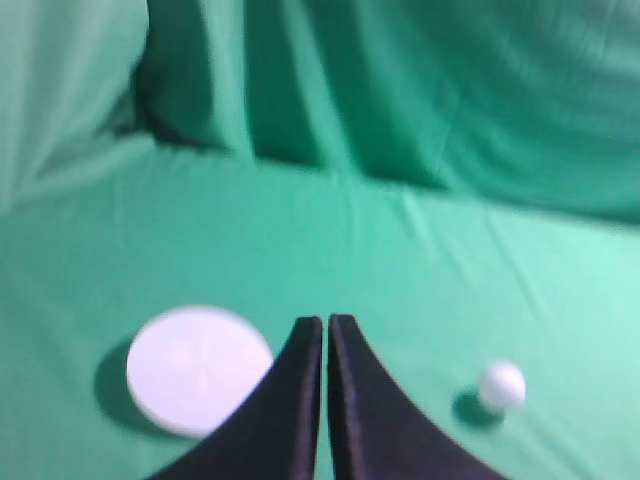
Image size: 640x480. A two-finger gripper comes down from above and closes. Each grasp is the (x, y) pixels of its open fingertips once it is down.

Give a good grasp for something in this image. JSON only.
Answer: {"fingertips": [[466, 378], [526, 419]]}

